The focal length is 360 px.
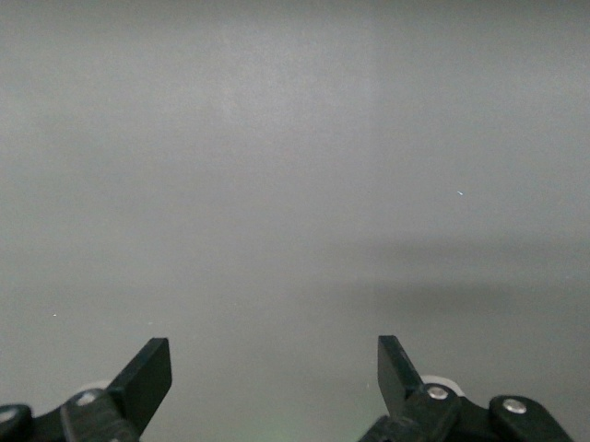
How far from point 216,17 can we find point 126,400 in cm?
52.9

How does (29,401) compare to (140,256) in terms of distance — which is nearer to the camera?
(140,256)

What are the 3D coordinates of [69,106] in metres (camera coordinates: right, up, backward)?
(-0.362, 0.188, -0.561)

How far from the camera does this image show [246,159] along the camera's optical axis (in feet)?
1.772

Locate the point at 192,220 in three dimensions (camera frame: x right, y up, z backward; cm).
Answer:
(-16.9, 0.7, -57.2)

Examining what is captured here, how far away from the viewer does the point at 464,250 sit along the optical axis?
0.524 meters

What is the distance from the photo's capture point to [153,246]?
0.590 m

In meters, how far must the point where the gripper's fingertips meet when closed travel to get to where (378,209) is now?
0.396

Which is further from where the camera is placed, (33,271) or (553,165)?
(33,271)

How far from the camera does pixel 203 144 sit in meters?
0.544

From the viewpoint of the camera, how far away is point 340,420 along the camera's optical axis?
60.9 centimetres

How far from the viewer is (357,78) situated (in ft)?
1.628

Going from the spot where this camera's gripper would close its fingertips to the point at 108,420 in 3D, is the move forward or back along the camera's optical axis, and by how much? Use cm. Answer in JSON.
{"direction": "back", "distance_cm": 7.2}

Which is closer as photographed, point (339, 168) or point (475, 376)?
point (339, 168)

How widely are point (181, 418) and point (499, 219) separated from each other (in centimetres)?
63.8

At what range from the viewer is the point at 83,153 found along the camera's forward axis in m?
0.574

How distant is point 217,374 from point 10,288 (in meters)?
0.410

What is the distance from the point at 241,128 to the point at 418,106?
253mm

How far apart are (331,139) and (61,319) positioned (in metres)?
0.577

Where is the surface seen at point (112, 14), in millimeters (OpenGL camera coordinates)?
(-274, 312, -524)

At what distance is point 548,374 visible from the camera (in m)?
0.544

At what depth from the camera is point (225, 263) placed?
0.579 metres

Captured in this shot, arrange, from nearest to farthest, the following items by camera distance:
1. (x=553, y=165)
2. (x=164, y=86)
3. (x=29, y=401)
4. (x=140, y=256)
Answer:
(x=553, y=165), (x=164, y=86), (x=140, y=256), (x=29, y=401)

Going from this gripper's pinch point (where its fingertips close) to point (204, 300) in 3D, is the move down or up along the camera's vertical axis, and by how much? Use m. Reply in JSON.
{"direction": "down", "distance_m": 0.065}

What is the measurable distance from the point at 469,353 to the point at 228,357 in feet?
1.293

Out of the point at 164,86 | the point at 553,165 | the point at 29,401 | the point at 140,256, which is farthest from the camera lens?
the point at 29,401

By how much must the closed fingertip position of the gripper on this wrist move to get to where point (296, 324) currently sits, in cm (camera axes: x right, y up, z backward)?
(0.8, -10.1, -42.0)
